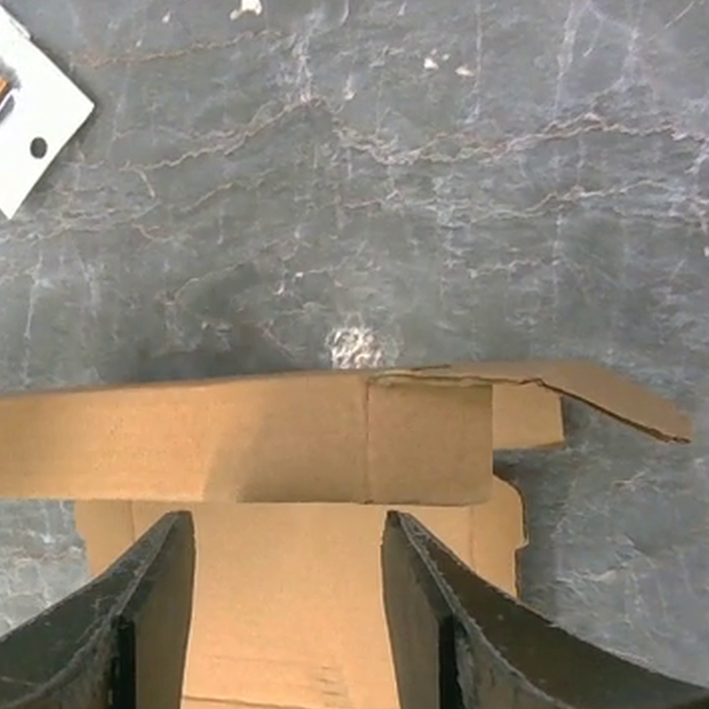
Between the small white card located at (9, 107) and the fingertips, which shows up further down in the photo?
the fingertips

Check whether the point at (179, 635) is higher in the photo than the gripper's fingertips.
no

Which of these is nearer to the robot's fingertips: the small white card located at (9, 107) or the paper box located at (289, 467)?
paper box

